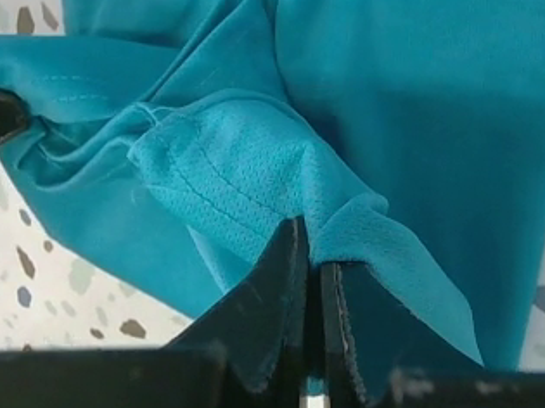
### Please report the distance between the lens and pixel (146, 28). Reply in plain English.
Depth: 25.8 cm.

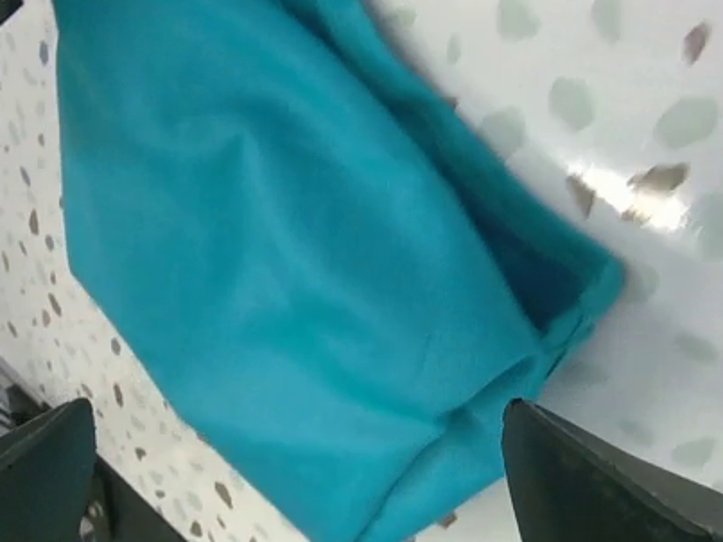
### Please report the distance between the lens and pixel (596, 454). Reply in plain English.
Depth: 10.9 cm.

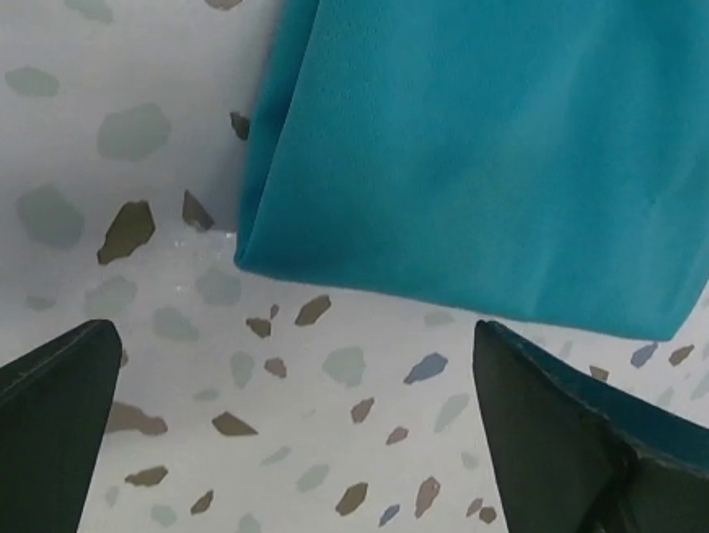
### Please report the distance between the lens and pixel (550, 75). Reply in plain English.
Depth: 20.2 cm.

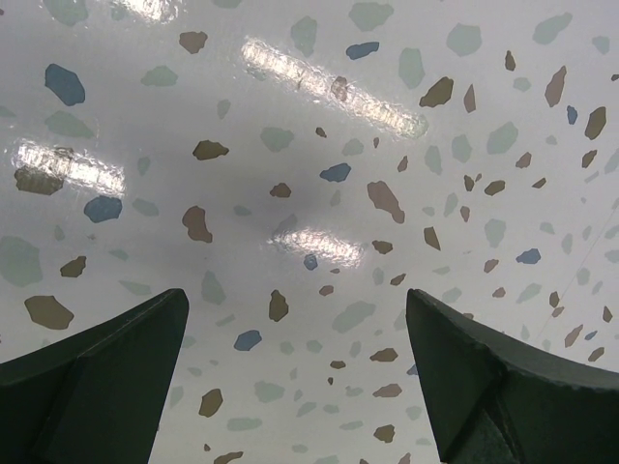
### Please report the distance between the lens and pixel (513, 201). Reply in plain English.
Depth: 22.6 cm.

